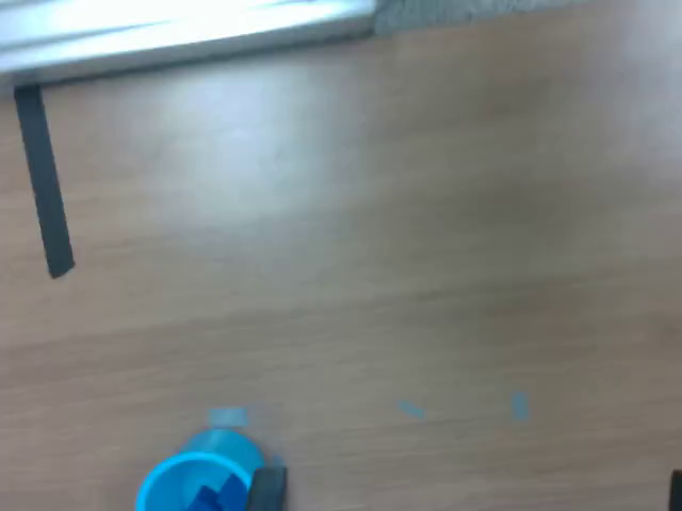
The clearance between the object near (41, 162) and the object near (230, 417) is 0.173 m.
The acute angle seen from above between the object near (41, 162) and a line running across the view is 82°.
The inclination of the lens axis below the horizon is 82°.
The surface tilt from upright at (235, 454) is 8°.
